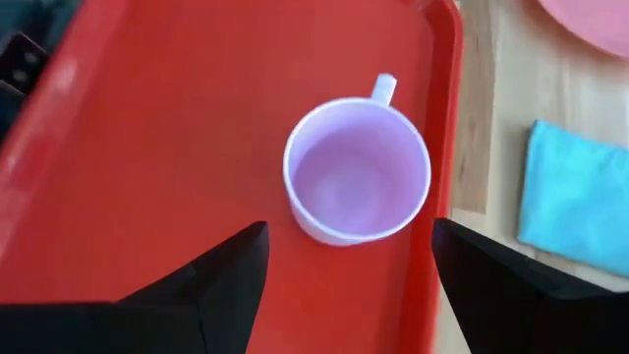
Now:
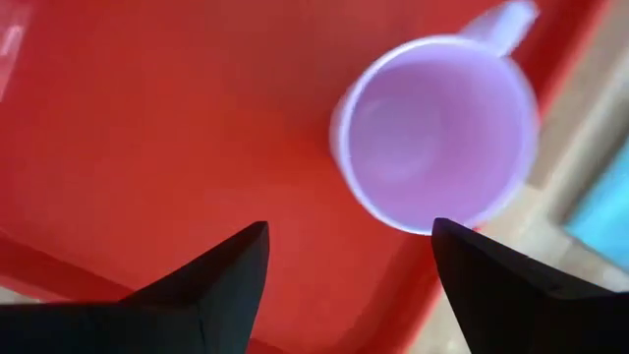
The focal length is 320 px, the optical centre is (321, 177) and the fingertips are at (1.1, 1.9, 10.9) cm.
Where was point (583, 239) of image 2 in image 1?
[537, 244]
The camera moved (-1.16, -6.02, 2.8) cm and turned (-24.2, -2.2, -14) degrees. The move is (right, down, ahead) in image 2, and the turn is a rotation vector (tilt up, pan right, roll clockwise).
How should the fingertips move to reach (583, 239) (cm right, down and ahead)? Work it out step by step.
In image 1: (537, 244)
Lens distortion: small
Corrected for the turn = (537, 244) rotated by (24.2, 2.2, 14) degrees = (542, 160)
Parallax in y = 160 - 239 = -79 px
Pixels from centre = 160 - 177 = -17 px
Depth = (focal length * move down - pixels from centre * move ahead) / parallax = (320 * (-6.02) - (-17) * 2.8) / (-79) = (-1926.4 - (-47.6)) / (-79) = -1878.8 / (-79) = 23.8 cm
Right of the camera ≈ 19.8 cm
Down from the camera ≈ 4.7 cm
Offset = (right, down, depth) - fingertips = (19.8, 4.7, 23.8) - (1.1, 1.9, 10.9) = (18.7, 2.8, 12.9) cm
If I closed now, would that point be between the fingertips? no
